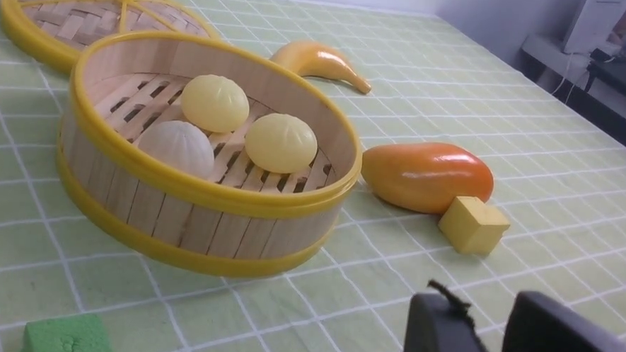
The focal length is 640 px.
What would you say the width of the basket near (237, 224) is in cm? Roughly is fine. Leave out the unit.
19
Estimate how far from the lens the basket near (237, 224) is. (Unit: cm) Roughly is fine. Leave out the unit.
38
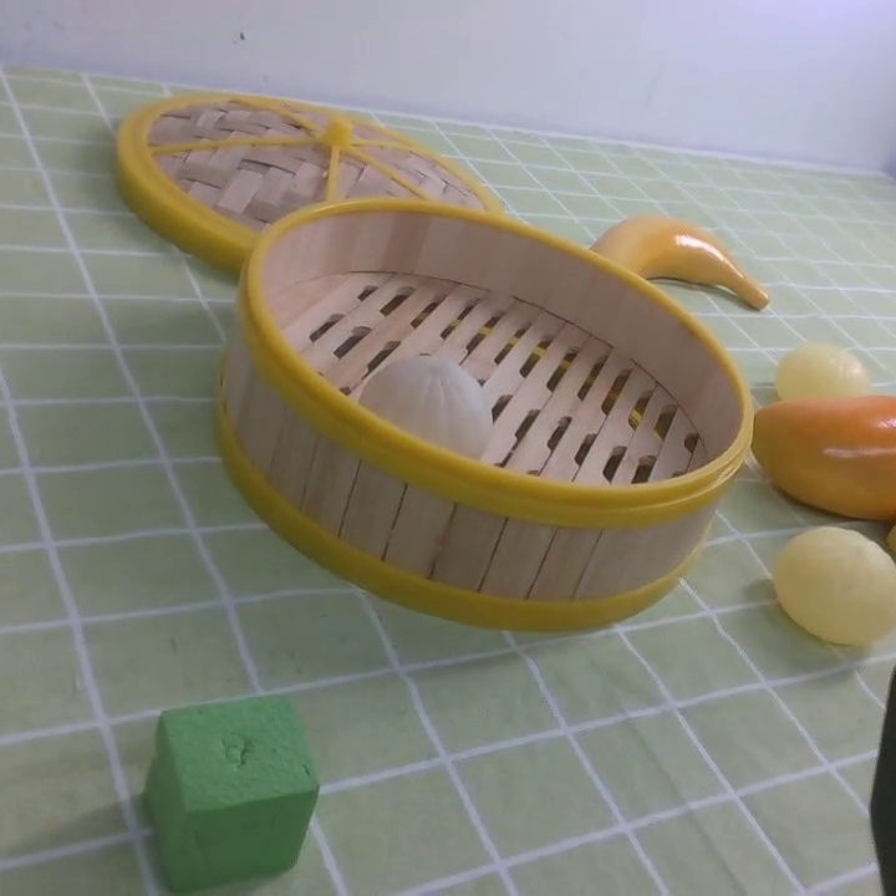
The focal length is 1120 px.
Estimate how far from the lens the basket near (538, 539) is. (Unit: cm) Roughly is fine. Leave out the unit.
38
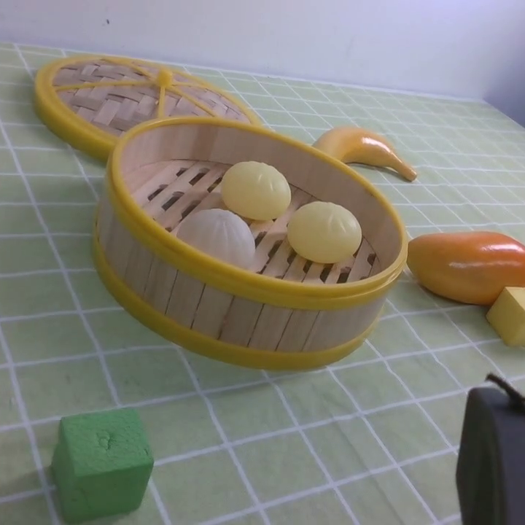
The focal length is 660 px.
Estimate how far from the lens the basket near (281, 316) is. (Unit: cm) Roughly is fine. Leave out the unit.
38
